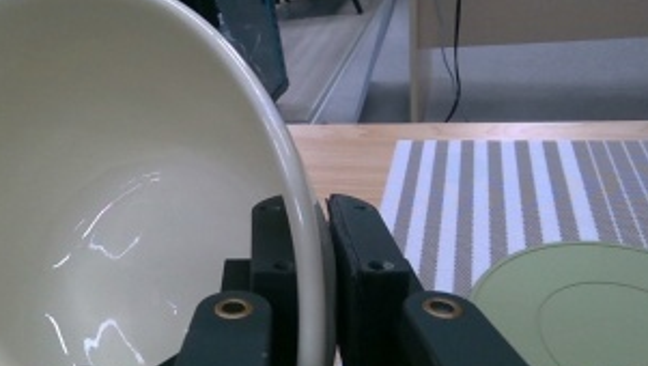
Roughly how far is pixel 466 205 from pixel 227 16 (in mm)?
1419

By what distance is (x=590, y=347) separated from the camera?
0.263 m

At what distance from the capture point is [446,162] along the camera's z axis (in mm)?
435

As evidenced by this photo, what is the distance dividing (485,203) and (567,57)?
6.789 ft

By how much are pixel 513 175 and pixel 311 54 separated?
91.29 inches

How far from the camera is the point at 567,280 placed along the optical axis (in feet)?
0.992

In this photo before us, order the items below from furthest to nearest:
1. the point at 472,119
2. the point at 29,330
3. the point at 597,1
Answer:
the point at 472,119, the point at 597,1, the point at 29,330

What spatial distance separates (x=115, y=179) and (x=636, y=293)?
0.294 metres

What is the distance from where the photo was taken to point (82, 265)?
15.5 cm

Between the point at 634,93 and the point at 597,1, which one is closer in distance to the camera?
the point at 597,1

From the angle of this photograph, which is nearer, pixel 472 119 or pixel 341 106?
pixel 472 119

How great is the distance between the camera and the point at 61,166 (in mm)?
157

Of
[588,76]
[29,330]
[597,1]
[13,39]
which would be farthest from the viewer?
[588,76]

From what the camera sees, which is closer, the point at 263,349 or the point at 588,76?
the point at 263,349

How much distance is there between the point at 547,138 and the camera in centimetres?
44.8

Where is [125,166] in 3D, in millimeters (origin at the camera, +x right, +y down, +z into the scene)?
(-68, -6, 155)

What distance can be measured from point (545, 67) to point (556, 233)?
6.531ft

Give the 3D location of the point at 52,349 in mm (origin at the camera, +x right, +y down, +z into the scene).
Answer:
(-95, 59, 152)

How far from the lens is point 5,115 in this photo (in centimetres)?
14.2

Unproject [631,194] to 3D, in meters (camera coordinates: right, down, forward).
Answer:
(0.225, 0.009, 0.369)

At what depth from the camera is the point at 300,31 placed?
117.20 inches

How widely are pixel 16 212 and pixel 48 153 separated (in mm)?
25

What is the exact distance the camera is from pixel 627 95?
5.958 feet
